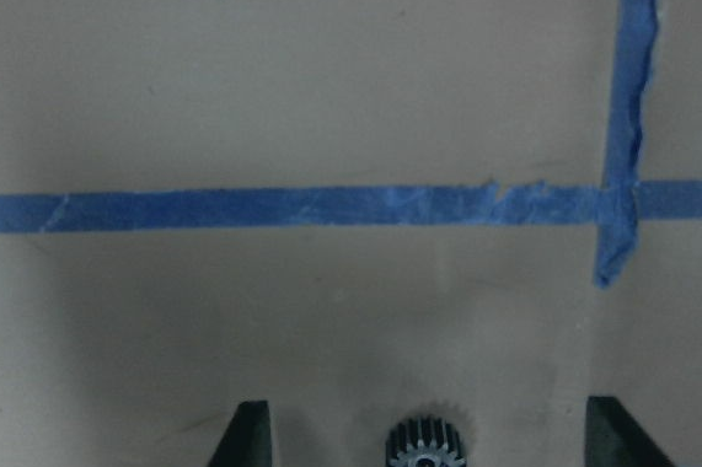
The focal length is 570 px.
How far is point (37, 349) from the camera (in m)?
0.153
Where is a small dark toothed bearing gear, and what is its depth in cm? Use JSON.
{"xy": [424, 454], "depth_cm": 15.3}
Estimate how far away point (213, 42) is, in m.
0.131
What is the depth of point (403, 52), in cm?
13.1
